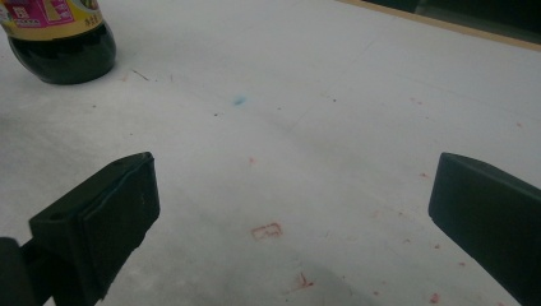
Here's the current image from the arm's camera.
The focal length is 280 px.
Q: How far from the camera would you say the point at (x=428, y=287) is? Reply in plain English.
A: The point at (x=428, y=287) has a depth from the camera of 0.121 metres.
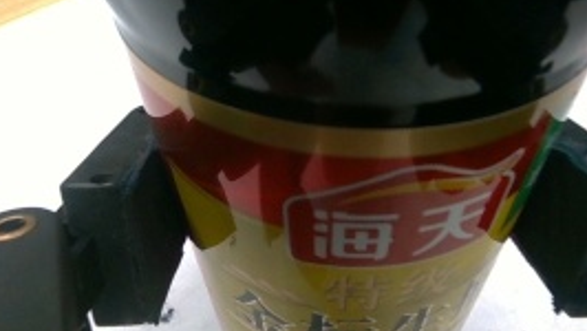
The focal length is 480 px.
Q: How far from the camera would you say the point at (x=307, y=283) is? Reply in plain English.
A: The point at (x=307, y=283) has a depth from the camera of 0.078 metres.
